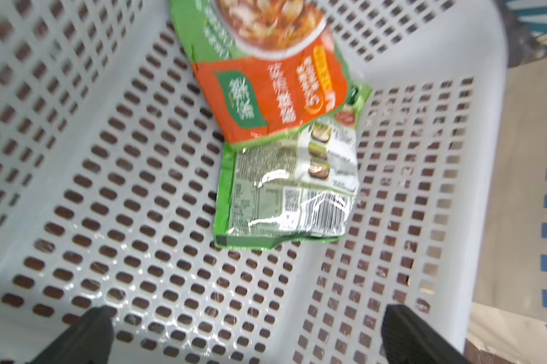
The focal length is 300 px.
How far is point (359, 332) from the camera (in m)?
0.197
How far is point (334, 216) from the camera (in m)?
0.227
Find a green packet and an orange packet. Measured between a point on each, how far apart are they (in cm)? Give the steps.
Green packet: pixel (284, 193), depth ~ 22.1 cm
Orange packet: pixel (265, 78), depth ~ 22.3 cm
Offset across the image ~ 8.2 cm
Depth offset = 22.3 - 22.1 = 0.2 cm
Total distance = sqrt(offset across the image**2 + depth offset**2) = sqrt(8.2**2 + 0.2**2) = 8.2 cm
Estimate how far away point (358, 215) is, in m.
0.237
